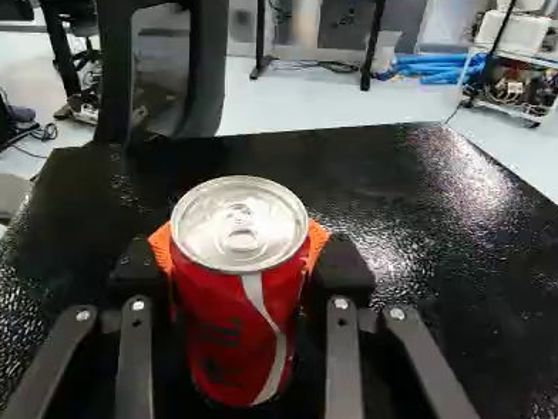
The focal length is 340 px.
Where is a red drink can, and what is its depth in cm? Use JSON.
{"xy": [238, 328], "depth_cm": 13.6}
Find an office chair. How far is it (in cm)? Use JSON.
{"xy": [181, 24], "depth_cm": 53.9}
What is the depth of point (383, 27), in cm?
285.2
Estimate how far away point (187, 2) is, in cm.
53.2
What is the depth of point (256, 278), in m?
0.126
